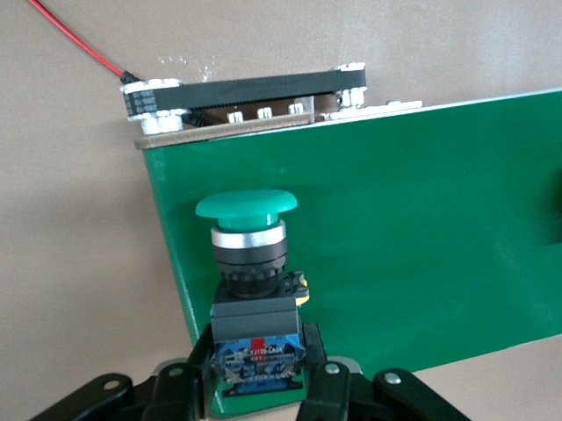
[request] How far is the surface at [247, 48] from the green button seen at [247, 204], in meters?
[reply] 0.13 m
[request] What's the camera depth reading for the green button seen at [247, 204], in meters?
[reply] 0.12 m
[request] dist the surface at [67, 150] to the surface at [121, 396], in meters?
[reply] 0.16 m
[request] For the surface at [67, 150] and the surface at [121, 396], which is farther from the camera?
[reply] the surface at [67, 150]
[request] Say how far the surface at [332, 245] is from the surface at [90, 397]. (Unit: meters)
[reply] 0.12 m
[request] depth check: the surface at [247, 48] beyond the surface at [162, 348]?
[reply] no
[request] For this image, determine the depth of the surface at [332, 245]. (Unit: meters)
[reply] 0.17 m
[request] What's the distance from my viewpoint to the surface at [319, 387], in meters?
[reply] 0.10 m
